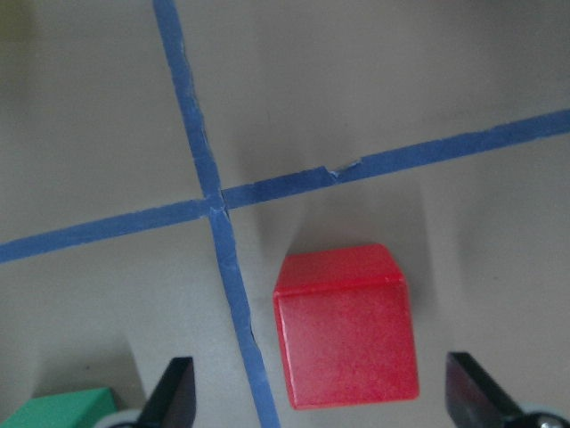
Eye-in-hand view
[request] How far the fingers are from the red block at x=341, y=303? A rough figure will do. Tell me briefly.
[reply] About 3 centimeters straight-line.
